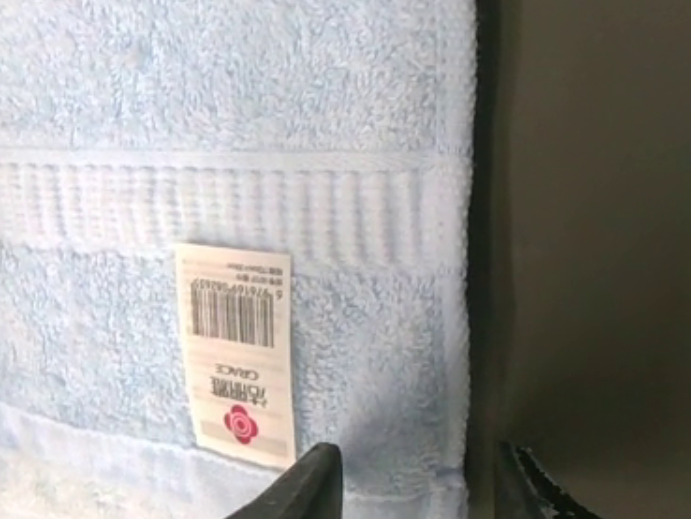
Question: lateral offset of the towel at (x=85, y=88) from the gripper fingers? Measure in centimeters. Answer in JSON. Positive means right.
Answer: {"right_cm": -7.4}

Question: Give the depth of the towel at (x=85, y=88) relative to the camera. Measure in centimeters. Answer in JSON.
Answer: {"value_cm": 16.1}

